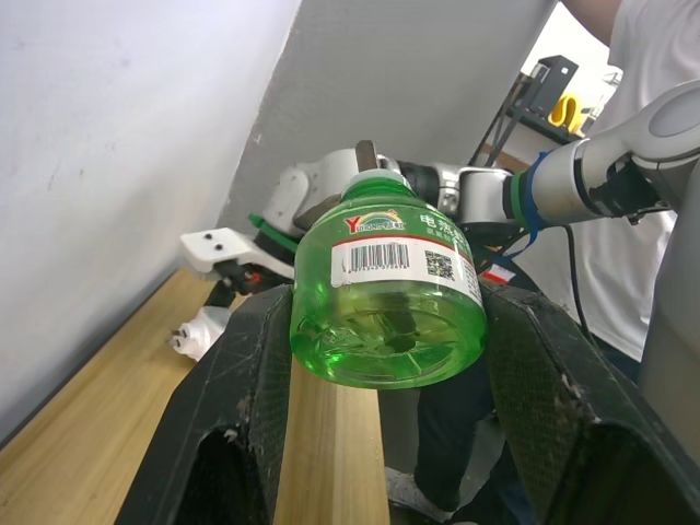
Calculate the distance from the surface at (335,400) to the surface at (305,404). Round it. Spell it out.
Three centimetres.
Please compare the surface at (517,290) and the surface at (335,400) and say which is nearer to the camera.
The surface at (517,290).
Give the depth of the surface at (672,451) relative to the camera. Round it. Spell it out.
Six centimetres.
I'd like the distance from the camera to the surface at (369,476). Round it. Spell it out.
Thirty-seven centimetres.
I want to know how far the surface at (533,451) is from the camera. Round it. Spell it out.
Seven centimetres.
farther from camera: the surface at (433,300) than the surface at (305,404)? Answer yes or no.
No.
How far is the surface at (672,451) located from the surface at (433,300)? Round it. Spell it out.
Four centimetres.
